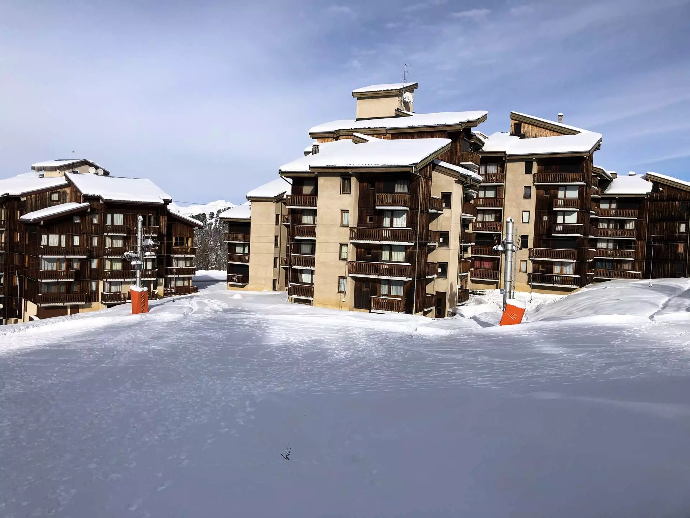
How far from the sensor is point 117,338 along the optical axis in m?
23.1

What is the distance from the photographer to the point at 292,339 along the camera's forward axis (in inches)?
928

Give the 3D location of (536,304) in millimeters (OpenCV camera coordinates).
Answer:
(18575, 4456, 45406)

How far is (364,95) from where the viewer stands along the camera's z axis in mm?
52781

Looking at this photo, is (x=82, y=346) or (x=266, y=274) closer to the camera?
(x=82, y=346)

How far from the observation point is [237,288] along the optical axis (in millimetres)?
58469

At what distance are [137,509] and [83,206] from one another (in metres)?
44.1

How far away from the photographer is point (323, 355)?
65.1 ft

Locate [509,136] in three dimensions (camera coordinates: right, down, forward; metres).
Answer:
(19.77, -14.73, 56.03)

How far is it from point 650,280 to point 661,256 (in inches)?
482

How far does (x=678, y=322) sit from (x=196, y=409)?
20539 mm

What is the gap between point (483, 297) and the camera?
1887 inches

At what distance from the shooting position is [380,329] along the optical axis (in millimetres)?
26656

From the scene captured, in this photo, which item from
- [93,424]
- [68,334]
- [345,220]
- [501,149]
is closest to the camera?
[93,424]

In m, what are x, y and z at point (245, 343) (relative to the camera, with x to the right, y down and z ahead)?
(-4.71, 4.02, 22.20)

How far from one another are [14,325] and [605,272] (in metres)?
58.4

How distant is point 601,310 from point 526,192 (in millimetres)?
25295

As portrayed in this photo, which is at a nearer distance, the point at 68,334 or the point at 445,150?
the point at 68,334

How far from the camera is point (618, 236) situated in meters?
55.1

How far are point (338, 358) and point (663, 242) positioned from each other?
50324mm

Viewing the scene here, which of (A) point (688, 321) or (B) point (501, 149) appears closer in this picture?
(A) point (688, 321)

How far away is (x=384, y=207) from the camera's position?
119 ft

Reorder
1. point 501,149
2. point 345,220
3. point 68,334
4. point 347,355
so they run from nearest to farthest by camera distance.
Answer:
point 347,355
point 68,334
point 345,220
point 501,149
